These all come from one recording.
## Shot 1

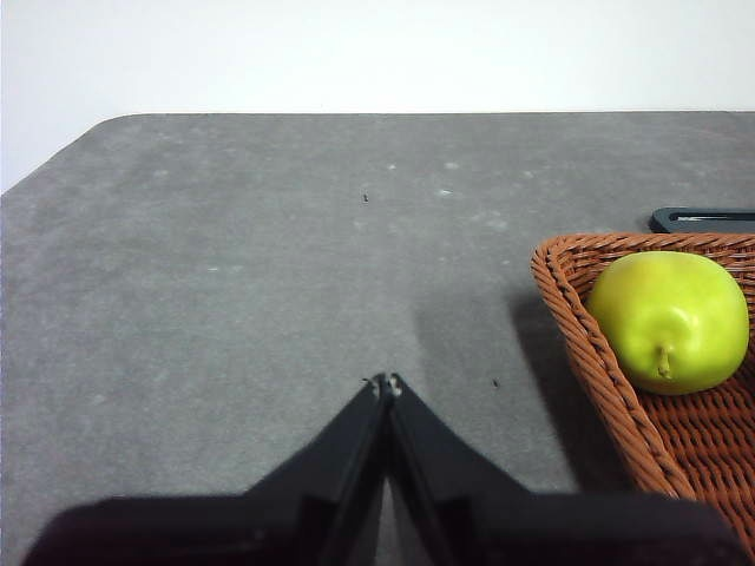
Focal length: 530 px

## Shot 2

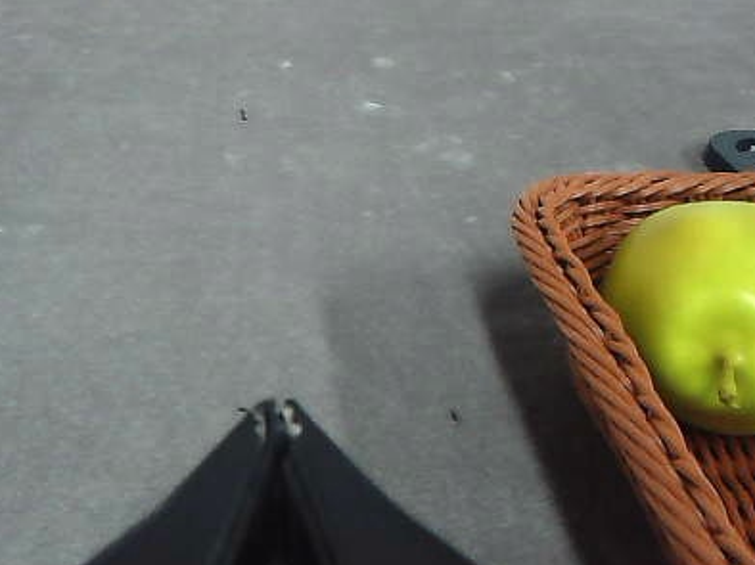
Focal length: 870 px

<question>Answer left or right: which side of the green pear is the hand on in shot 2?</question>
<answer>left</answer>
